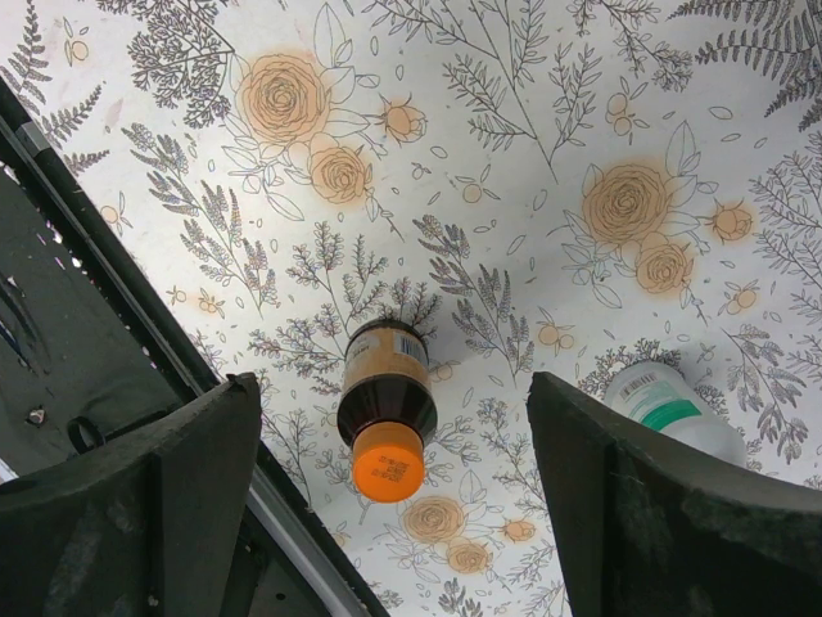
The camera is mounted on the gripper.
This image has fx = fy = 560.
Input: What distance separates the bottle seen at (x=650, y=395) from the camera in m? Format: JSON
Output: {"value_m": 0.28}
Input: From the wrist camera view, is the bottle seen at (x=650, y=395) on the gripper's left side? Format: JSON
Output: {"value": false}
